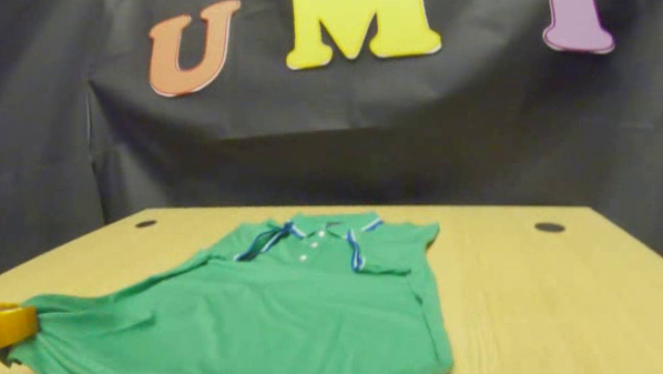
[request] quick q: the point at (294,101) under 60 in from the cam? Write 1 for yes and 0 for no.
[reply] 1
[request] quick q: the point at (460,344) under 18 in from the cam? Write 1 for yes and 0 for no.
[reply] 1
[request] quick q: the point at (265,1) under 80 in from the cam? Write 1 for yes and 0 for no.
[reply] 1
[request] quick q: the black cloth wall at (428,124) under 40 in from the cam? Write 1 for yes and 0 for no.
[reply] 1
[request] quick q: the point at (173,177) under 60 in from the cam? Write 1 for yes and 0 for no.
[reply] 1
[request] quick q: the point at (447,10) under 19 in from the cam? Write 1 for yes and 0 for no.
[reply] 0
